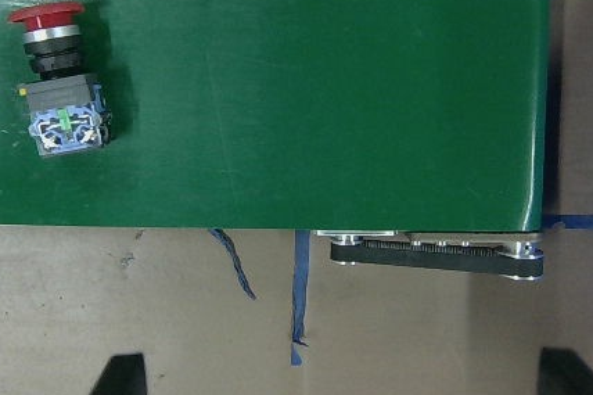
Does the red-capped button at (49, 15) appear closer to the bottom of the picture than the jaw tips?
no
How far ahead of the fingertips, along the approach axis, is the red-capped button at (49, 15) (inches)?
~8 inches
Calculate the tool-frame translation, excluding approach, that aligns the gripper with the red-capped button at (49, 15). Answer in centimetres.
left by 14 centimetres; up by 10 centimetres
